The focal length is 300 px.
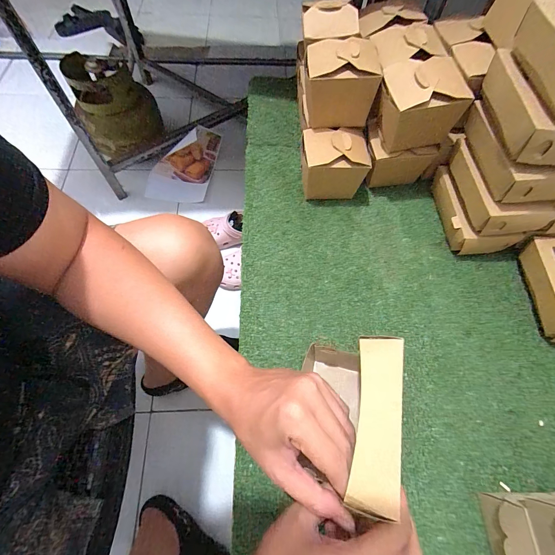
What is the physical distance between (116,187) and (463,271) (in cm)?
104.3

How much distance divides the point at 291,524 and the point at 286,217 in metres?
0.403

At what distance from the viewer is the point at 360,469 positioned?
0.244 meters

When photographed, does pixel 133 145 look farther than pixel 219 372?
Yes

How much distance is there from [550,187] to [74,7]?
254.7cm

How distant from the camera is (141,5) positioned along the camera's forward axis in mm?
1950

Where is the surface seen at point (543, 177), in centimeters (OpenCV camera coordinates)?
(31.9, -12.0, 36.2)

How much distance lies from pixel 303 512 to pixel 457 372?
28.0cm

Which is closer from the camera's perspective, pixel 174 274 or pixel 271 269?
pixel 174 274

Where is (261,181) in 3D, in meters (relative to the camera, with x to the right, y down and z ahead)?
(-0.029, -0.171, 0.541)

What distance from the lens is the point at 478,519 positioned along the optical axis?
1.115 feet

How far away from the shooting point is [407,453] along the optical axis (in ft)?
1.209

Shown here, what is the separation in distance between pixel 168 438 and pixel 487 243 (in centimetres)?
78.0

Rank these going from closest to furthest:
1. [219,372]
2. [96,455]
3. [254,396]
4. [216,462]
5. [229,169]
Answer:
[254,396], [219,372], [96,455], [216,462], [229,169]

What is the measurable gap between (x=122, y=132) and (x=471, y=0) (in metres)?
0.953

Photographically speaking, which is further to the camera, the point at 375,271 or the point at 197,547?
the point at 197,547

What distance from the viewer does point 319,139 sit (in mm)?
466

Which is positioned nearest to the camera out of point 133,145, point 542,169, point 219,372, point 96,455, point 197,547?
point 219,372

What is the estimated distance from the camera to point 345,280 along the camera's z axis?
0.466 meters

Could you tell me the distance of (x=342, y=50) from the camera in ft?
1.414

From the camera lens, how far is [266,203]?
1.712ft

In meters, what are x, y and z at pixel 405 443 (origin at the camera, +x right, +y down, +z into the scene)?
(0.158, 0.204, 0.373)

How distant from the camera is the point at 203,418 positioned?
2.491ft
